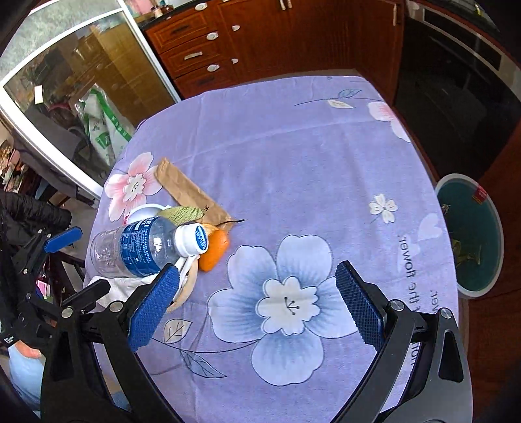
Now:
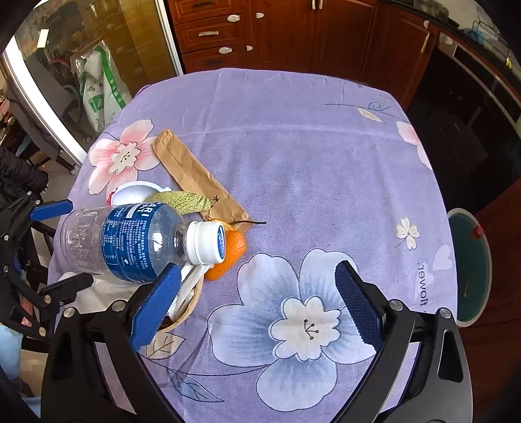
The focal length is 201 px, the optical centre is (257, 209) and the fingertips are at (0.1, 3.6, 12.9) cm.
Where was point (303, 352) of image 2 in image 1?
[287, 327]
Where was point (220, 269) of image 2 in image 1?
[211, 261]
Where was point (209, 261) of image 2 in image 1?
[194, 252]
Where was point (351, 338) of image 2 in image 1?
[332, 312]
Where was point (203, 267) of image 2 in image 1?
[191, 258]
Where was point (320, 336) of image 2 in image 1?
[301, 311]
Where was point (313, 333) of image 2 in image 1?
[294, 309]
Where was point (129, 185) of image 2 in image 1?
[139, 208]
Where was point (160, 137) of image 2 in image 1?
[159, 165]
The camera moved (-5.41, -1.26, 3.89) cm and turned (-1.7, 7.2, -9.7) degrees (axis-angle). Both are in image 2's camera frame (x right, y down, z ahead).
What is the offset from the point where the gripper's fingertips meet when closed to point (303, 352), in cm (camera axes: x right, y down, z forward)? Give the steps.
Match in image 1: (287, 327)
Lens distortion: too large to triangulate
Depth by eye ~ 14.4 cm
Right of the camera ~ 4.1 cm
Down from the camera ~ 12.9 cm
From the fingertips = (right, down, depth) - fingertips = (4.1, 12.9, 14.4) - (0.1, 3.6, 12.9) = (4.0, 9.3, 1.5) cm
Would the fingertips close on that exact spot? no
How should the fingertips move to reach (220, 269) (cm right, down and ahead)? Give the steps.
Match in image 1: (211, 261)
Lens distortion: small
Without the rotation = (211, 261) rotated by (1.7, -7.2, 9.7) degrees = (176, 246)
Parallax in x = 176 - 220 = -44 px
Pixels from centre = 176 - 257 = -81 px
Depth = (focal length * move right - pixels from centre * move ahead) / parallax = (201 * (-5.41) - (-81) * 3.89) / (-44) = (-1087.41 - (-315.09)) / (-44) = -772.32 / (-44) = 17.6 cm
Right of the camera ~ -3.4 cm
Down from the camera ~ 5.6 cm
From the fingertips = (right, down, depth) - fingertips = (-3.4, 5.6, 17.6) - (0.1, 3.6, 12.9) = (-3.5, 2.0, 4.7) cm
Would the fingertips close on that exact spot? no
